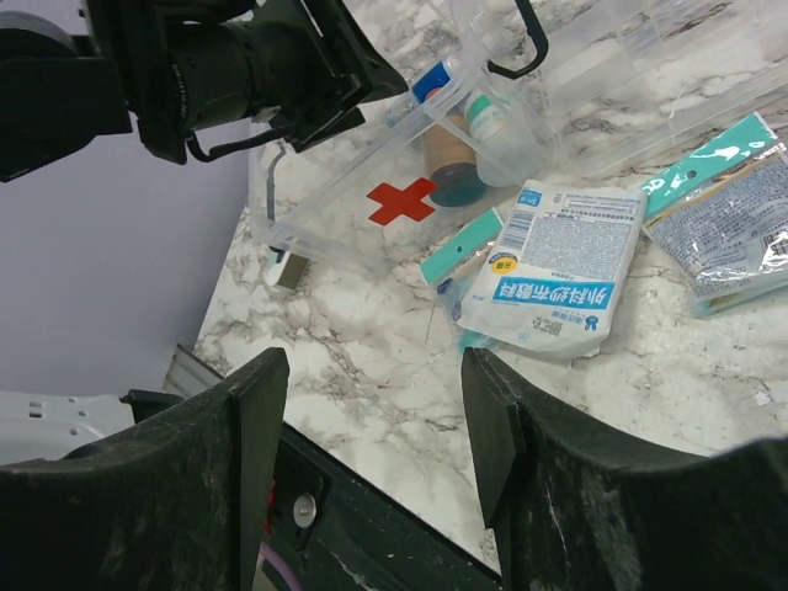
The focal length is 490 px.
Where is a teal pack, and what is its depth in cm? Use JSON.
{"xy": [751, 134], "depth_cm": 25.5}
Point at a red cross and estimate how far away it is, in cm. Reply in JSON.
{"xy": [398, 202], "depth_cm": 34.6}
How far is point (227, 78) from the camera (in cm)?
26.5
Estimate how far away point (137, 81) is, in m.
0.24
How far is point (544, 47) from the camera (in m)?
0.30
